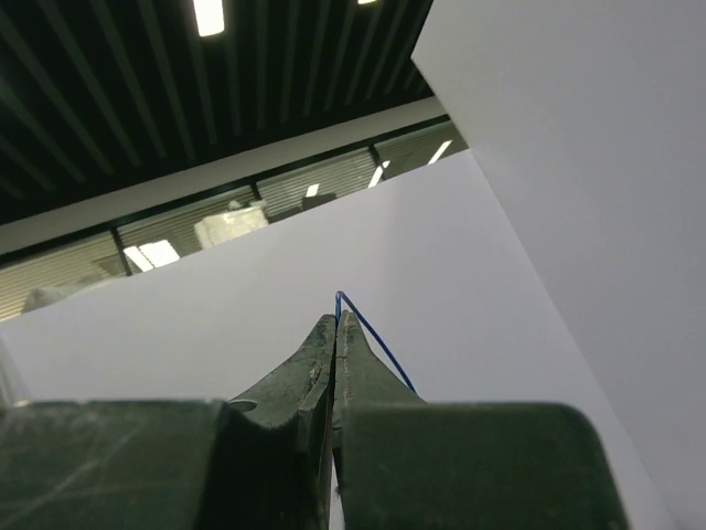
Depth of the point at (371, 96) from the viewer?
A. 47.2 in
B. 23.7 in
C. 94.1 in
C
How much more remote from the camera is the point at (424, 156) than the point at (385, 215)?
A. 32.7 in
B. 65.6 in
B
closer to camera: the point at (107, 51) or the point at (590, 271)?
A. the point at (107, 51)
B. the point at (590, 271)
B
